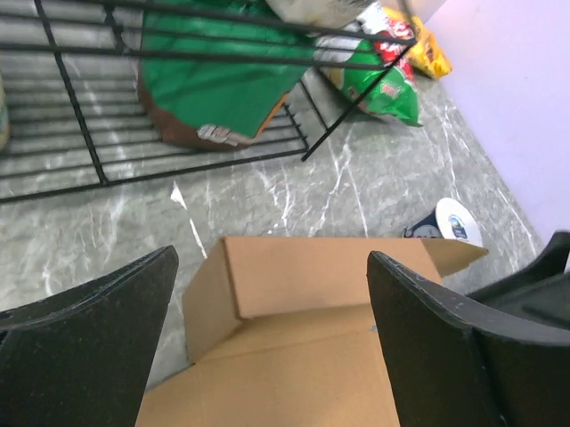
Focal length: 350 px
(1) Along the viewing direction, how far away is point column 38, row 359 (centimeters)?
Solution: 6.8 cm.
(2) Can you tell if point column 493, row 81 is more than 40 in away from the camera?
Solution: No.
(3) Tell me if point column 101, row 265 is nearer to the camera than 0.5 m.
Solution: Yes.
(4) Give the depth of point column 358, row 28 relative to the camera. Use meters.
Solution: 0.404 m.
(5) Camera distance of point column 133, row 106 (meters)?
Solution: 0.310 m.
